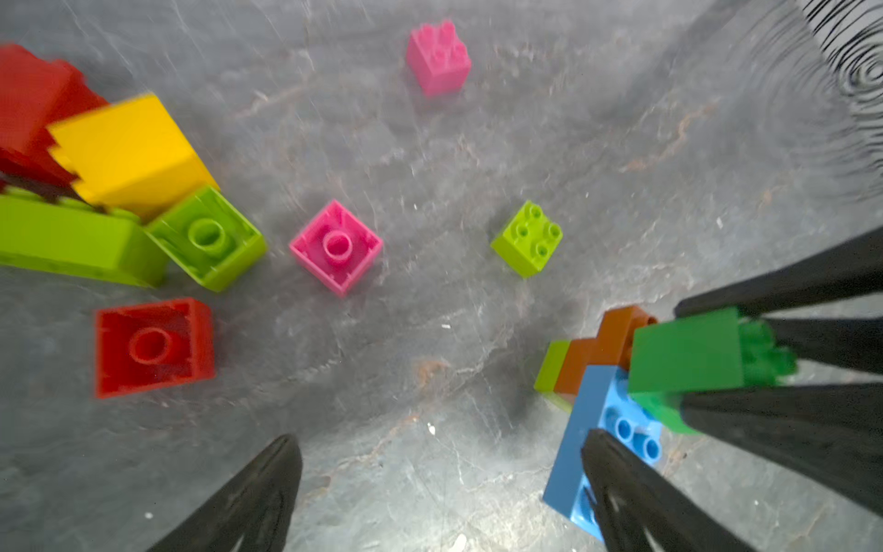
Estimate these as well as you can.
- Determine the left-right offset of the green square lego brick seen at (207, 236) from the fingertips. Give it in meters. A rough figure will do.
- left 0.11 metres
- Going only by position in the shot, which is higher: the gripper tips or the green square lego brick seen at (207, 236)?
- the green square lego brick seen at (207, 236)
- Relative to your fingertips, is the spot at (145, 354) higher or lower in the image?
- higher
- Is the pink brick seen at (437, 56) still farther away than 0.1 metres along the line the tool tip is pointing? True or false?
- true
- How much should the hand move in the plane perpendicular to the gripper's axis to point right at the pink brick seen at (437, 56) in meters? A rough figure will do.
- left 0.00 metres and up 0.12 metres
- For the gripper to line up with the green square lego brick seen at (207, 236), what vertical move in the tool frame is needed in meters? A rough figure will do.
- up 0.04 metres
